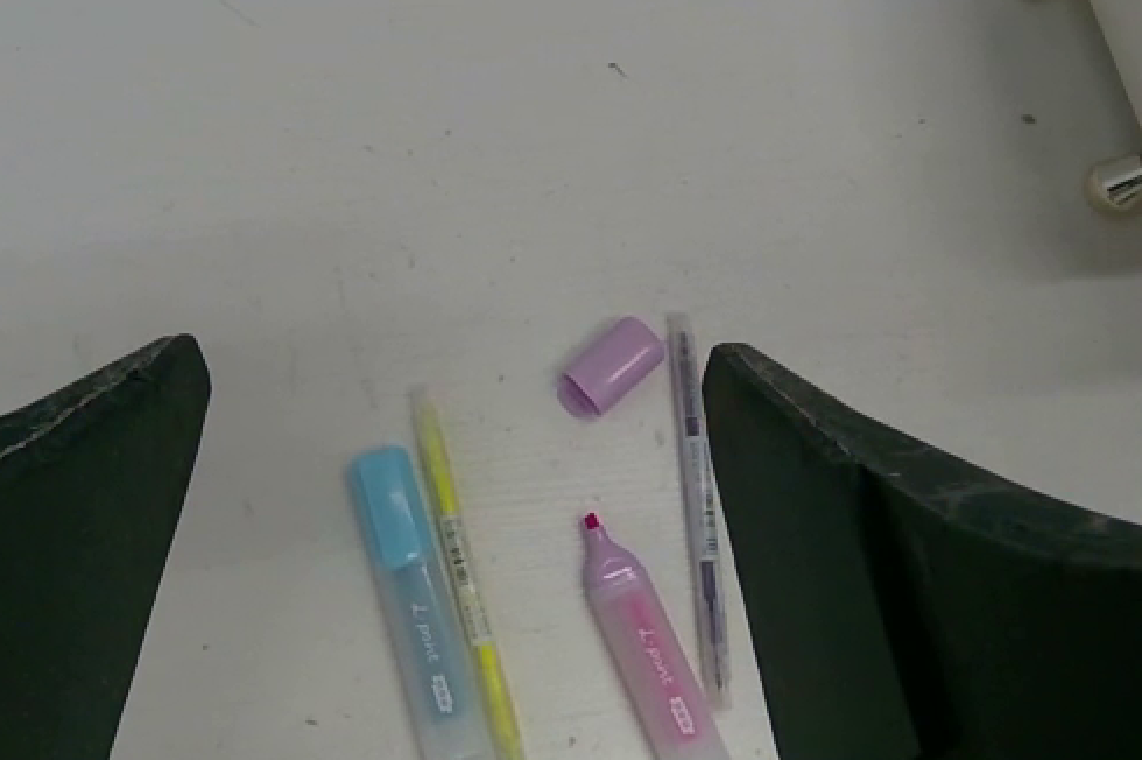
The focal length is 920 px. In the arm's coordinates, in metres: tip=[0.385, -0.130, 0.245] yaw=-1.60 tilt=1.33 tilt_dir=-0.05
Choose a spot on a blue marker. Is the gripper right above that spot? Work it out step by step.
Blue marker: pixel (432, 651)
Spot straight below the gripper: (419, 545)
Gap right in the picture ≈ 0.006 m
Gap up in the picture ≈ -0.036 m
Picture right, in the arm's axes = (cos(yaw), sin(yaw)) = (cos(-1.60), sin(-1.60)) = (-0.029, -1.000)
Picture up, in the arm's axes = (-sin(yaw), cos(yaw)) = (1.000, -0.029)
Move = gap right × picture right + gap up × picture up = 0.006 × (-0.029, -1.000) + (-0.036) × (1.000, -0.029) = (-0.036, -0.005) m
Target = tip + move = (0.385, -0.130) + (-0.036, -0.005) = (0.349, -0.135) m
Length of the move = √((-0.036)² + (-0.005)²) = 0.036 m
Lined up (within 0.02 m)? 0.036 ≥ 0.02, so no
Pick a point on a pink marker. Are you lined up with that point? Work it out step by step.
Pink marker: pixel (665, 691)
Spot straight below the gripper: (419, 545)
Gap right in the picture ≈ 0.089 m
Gap up in the picture ≈ -0.048 m
Picture right, in the arm's axes = (cos(yaw), sin(yaw)) = (cos(-1.60), sin(-1.60)) = (-0.029, -1.000)
Picture up, in the arm's axes = (-sin(yaw), cos(yaw)) = (1.000, -0.029)
Move = gap right × picture right + gap up × picture up = 0.089 × (-0.029, -1.000) + (-0.048) × (1.000, -0.029) = (-0.051, -0.088) m
Target = tip + move = (0.385, -0.130) + (-0.051, -0.088) = (0.334, -0.218) m
Length of the move = √((-0.051)² + (-0.088)²) = 0.102 m
Lined up (within 0.02 m)? 0.102 ≥ 0.02, so no
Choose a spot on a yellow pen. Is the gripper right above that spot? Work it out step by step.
Yellow pen: pixel (425, 418)
Spot straight below the gripper: (419, 545)
Gap right in the picture ≈ 0.000 m
Gap up in the picture ≈ 0.052 m
Picture right, in the arm's axes = (cos(yaw), sin(yaw)) = (cos(-1.60), sin(-1.60)) = (-0.029, -1.000)
Picture up, in the arm's axes = (-sin(yaw), cos(yaw)) = (1.000, -0.029)
Move = gap right × picture right + gap up × picture up = 0.000 × (-0.029, -1.000) + 0.052 × (1.000, -0.029) = (0.052, -0.002) m
Target = tip + move = (0.385, -0.130) + (0.052, -0.002) = (0.437, -0.132) m
Length of the move = √(0.052² + (-0.002)²) = 0.052 m
Lined up (within 0.02 m)? 0.052 ≥ 0.02, so no
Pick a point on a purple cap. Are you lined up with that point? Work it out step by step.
Purple cap: pixel (628, 353)
Spot straight below the gripper: (419, 545)
Gap right in the picture ≈ 0.082 m
Gap up in the picture ≈ 0.076 m
Picture right, in the arm's axes = (cos(yaw), sin(yaw)) = (cos(-1.60), sin(-1.60)) = (-0.029, -1.000)
Picture up, in the arm's axes = (-sin(yaw), cos(yaw)) = (1.000, -0.029)
Move = gap right × picture right + gap up × picture up = 0.082 × (-0.029, -1.000) + 0.076 × (1.000, -0.029) = (0.074, -0.084) m
Target = tip + move = (0.385, -0.130) + (0.074, -0.084) = (0.459, -0.214) m
Length of the move = √(0.074² + (-0.084)²) = 0.112 m
Lined up (within 0.02 m)? 0.112 ≥ 0.02, so no
